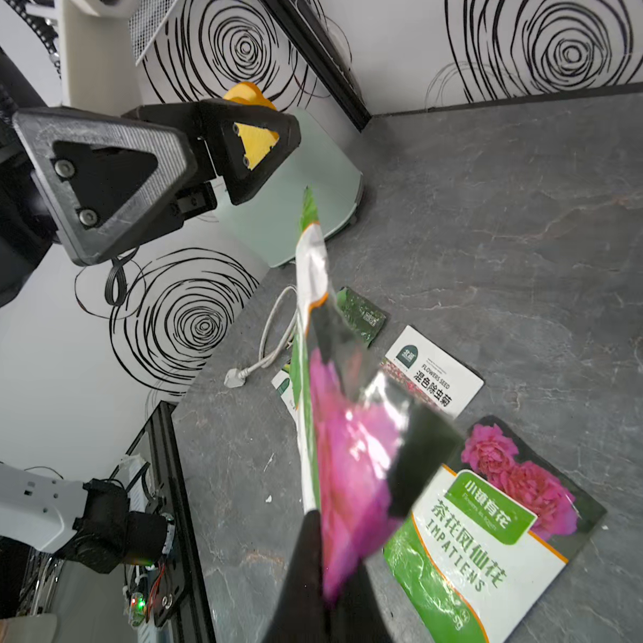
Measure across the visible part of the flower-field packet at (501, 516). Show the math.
True size: about 14.7 cm
Opposite edges: (420, 615), (547, 462)
Size in pixels = sqrt((547 - 420)^2 + (615 - 462)^2) = 199 px
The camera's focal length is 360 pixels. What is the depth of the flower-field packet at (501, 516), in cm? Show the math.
Distance = focal length * true size / size in pixels = 360 * 14.7 / 199 = 26.6 cm
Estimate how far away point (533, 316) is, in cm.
32.6
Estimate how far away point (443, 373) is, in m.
0.359
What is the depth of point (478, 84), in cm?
53.2
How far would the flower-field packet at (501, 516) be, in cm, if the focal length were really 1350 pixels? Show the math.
Distance = focal length * true size / size in pixels = 1350 * 14.7 / 199 = 99.7 cm
